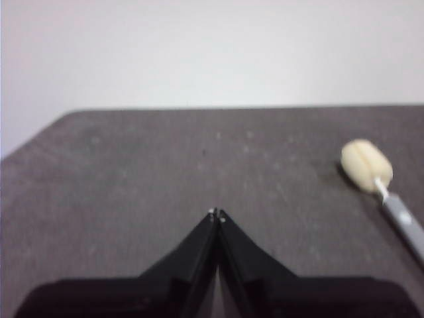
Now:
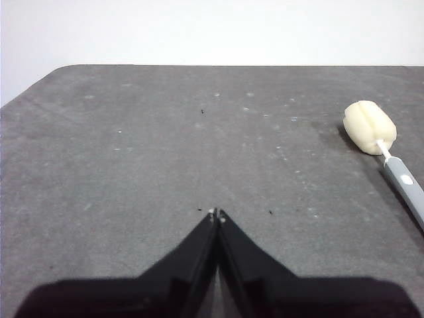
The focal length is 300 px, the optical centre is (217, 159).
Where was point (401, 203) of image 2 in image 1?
[401, 241]
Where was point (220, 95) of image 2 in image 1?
[221, 136]
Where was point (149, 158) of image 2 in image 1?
[153, 200]
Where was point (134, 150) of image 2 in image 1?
[139, 192]
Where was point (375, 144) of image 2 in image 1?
[372, 183]
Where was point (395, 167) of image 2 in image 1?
[393, 205]
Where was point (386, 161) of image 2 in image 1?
[384, 200]
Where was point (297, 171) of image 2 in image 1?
[298, 211]
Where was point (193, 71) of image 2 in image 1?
[196, 114]
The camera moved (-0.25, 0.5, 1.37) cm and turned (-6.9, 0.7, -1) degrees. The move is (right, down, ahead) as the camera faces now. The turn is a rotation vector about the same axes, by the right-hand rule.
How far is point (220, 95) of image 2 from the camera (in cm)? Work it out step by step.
In image 1: (221, 136)
Lens distortion: small
Without the rotation = (221, 136) rotated by (6.9, -0.7, 1) degrees = (218, 99)
Parallax in y = 99 - 95 = 4 px, too small to triangulate
Depth by eye ≈ 56.1 cm
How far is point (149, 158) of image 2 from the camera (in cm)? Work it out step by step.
In image 1: (153, 200)
Lens distortion: small
Without the rotation = (153, 200) rotated by (6.9, -0.7, 1) degrees = (149, 163)
Parallax in y = 163 - 158 = 5 px, too small to triangulate
Depth by eye ≈ 37.7 cm
